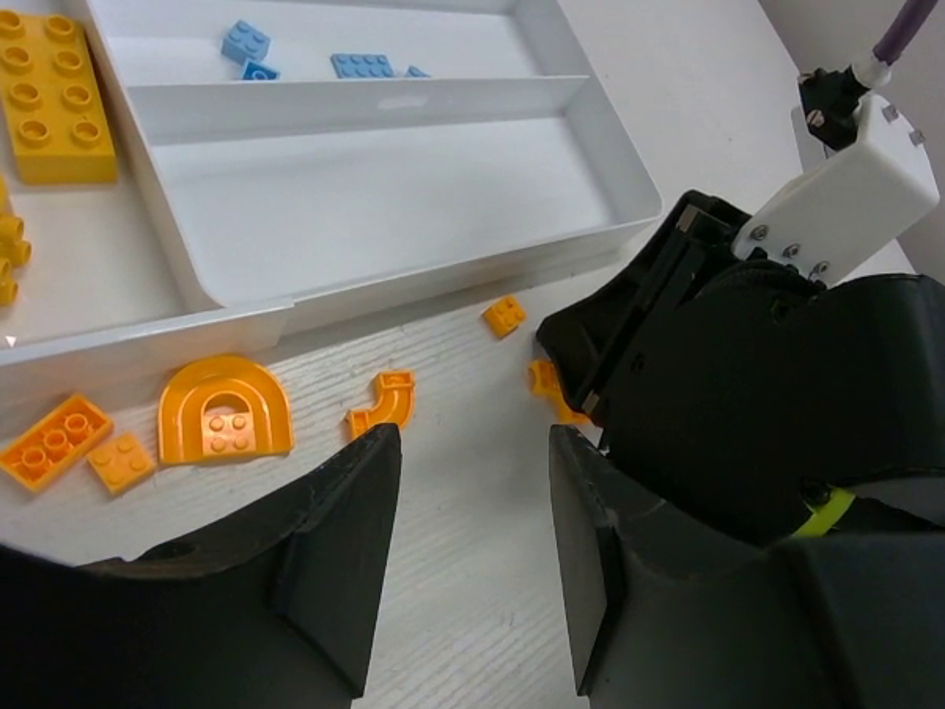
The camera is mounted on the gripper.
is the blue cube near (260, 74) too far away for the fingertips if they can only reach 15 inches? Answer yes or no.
No.

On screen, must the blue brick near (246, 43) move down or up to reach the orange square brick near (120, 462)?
Down.

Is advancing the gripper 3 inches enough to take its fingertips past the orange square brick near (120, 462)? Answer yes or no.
Yes.

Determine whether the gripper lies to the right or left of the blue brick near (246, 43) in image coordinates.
Right.

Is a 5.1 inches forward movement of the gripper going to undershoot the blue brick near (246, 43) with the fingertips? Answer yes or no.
Yes.

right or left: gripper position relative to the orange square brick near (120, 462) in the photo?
Right.

